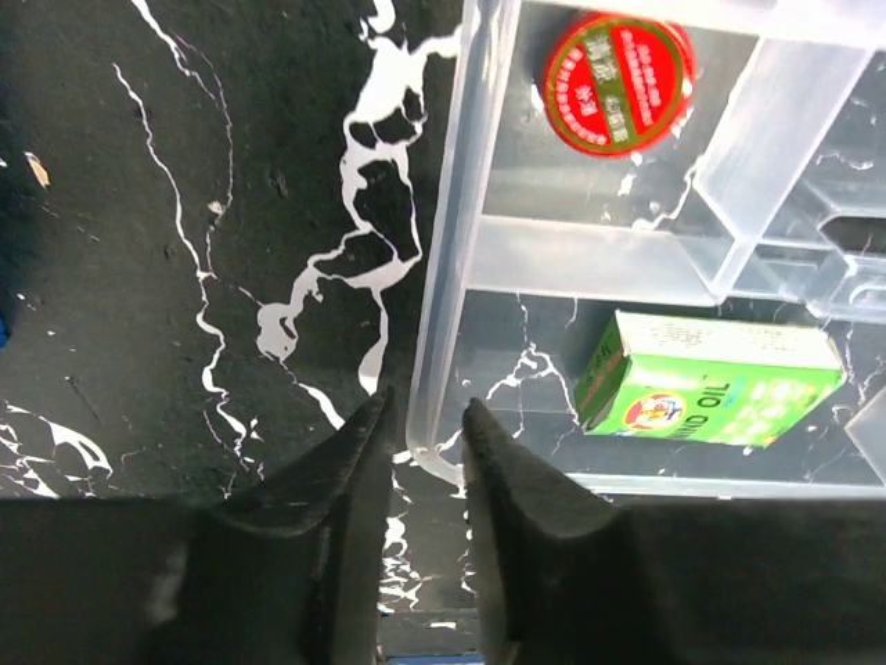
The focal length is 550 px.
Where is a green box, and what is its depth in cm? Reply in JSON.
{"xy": [666, 377], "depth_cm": 12.8}
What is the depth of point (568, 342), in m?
0.152
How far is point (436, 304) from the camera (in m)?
0.138
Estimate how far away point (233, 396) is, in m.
0.164
